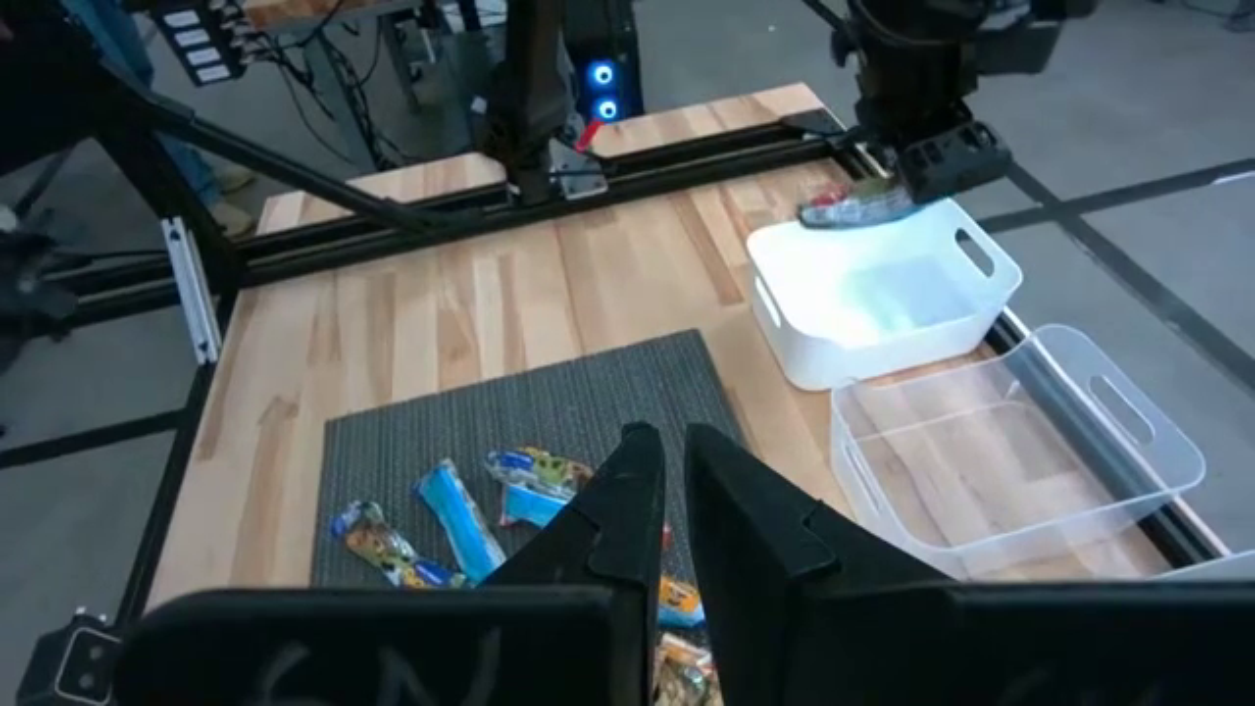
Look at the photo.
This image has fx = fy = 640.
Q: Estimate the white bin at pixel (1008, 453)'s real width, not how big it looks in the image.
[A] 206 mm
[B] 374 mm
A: A
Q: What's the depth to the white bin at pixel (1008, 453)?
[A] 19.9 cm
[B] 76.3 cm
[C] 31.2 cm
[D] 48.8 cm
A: D
